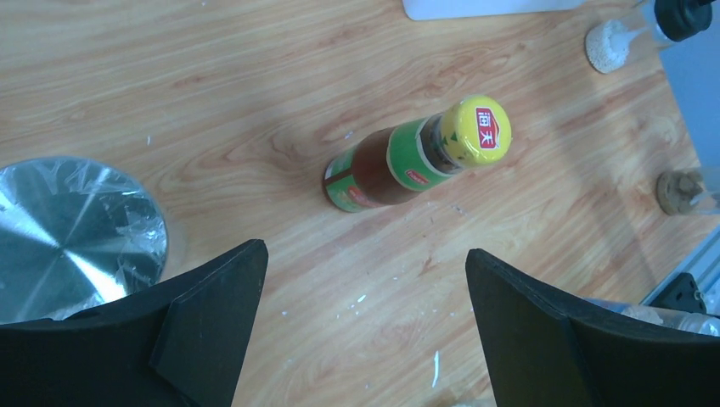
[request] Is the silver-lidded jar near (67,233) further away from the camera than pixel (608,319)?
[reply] yes
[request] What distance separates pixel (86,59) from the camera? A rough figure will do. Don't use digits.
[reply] twenty-seven centimetres
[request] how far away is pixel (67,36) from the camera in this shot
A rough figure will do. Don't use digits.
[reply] twenty-seven centimetres
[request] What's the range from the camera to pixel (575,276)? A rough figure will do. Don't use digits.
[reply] forty-four centimetres
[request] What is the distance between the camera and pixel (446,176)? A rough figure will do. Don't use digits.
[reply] twenty centimetres
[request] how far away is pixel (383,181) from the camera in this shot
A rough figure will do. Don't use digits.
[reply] twenty-three centimetres
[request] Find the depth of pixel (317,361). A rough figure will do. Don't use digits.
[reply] thirty-two centimetres
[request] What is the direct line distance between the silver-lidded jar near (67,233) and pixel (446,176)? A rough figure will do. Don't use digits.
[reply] seventeen centimetres
